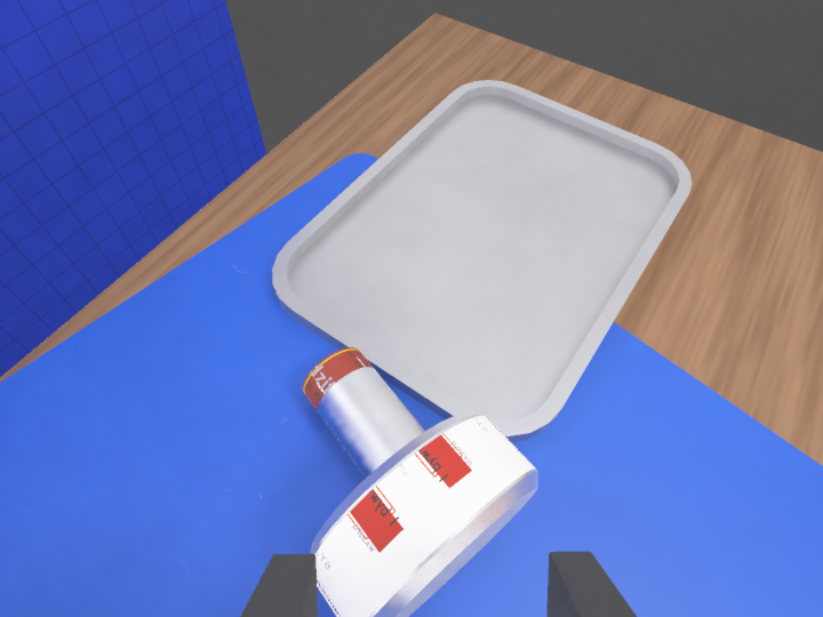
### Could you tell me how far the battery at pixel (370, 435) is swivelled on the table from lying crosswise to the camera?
52 deg

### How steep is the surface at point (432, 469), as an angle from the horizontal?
5 deg

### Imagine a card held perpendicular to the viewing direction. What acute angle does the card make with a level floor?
33 deg

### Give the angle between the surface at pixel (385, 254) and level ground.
0 deg

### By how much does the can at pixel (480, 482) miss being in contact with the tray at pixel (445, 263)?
1.9cm

